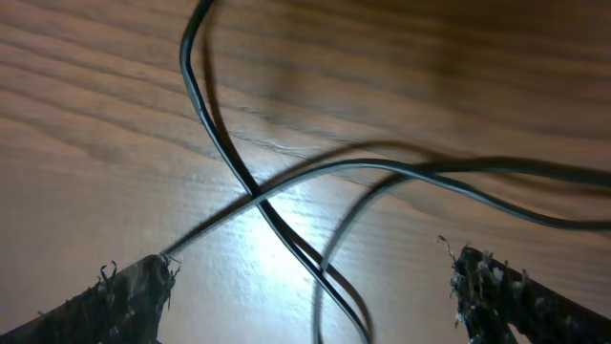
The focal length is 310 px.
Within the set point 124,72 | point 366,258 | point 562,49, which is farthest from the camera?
point 366,258

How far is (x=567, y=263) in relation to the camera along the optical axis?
16.0cm

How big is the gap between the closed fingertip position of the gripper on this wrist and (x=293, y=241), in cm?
7.8

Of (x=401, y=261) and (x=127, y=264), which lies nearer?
(x=401, y=261)

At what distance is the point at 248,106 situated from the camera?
15.1 centimetres

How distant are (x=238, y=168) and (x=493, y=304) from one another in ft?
0.398

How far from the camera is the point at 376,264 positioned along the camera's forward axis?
172 millimetres

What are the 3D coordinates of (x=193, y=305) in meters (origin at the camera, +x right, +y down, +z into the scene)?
(-0.069, 0.085, 0.196)

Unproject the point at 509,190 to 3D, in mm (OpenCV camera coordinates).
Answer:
(102, 10, 151)

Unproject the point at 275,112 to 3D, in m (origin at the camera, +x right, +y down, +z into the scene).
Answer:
(-0.013, -0.028, 0.150)

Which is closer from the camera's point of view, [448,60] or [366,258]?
[448,60]

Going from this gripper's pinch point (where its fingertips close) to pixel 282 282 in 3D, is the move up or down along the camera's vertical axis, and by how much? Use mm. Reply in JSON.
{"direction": "down", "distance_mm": 31}

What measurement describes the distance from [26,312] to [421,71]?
29.3cm

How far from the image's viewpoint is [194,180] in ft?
0.546

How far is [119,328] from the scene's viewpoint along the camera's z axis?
0.263 feet

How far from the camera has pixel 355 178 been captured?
0.514 ft

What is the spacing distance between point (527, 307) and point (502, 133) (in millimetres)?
98

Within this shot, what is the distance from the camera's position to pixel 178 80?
150mm

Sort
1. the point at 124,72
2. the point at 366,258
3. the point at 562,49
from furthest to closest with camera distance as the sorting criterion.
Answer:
the point at 366,258 → the point at 124,72 → the point at 562,49

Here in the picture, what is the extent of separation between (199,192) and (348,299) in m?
0.106

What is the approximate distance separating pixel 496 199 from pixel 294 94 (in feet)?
0.369

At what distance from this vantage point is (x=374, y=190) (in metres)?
0.158

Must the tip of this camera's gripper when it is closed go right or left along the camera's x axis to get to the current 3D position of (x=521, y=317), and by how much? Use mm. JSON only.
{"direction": "right", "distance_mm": 50}

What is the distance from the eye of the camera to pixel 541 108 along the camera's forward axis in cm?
13.7

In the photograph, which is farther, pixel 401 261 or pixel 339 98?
pixel 401 261

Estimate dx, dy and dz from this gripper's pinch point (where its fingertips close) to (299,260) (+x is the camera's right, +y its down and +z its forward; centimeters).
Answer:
(-0.2, 1.6, 7.9)

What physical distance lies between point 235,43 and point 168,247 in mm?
121
